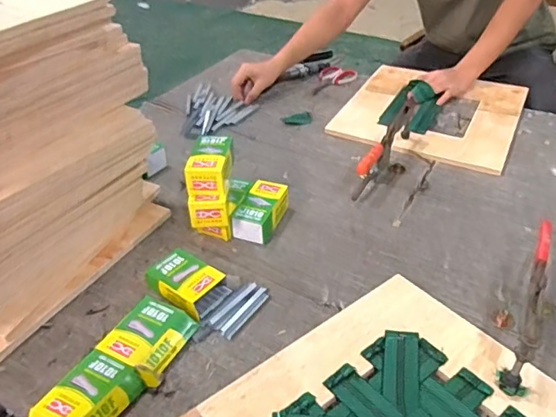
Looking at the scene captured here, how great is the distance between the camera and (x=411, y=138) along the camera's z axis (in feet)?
3.890

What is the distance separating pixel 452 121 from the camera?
124.1cm

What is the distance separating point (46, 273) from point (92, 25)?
1.271 feet

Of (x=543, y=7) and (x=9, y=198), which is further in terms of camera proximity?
(x=543, y=7)

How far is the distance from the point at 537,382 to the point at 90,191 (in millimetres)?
702

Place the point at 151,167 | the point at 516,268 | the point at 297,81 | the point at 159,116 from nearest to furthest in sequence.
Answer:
the point at 516,268 < the point at 151,167 < the point at 159,116 < the point at 297,81

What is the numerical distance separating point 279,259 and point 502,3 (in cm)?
96.6

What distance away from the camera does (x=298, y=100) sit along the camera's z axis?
53.82 inches

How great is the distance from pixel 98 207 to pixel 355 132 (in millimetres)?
625

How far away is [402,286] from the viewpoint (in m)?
0.815

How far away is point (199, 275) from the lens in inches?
31.90

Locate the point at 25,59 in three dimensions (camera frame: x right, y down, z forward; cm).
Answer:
(-33.6, -19.8, 68.6)

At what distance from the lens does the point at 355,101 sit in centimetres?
134.0

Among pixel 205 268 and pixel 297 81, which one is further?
pixel 297 81

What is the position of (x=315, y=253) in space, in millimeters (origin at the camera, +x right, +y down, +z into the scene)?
(65, 78, 893)

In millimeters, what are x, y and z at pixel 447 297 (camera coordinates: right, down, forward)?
(266, 140, 812)

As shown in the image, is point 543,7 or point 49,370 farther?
point 543,7

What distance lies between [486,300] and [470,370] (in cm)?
15.0

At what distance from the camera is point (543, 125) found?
1.226 m

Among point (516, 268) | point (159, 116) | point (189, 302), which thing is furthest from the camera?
point (159, 116)

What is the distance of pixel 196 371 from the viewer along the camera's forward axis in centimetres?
71.8

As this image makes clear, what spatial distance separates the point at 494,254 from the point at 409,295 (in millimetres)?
198

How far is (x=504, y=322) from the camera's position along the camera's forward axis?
76.6 centimetres
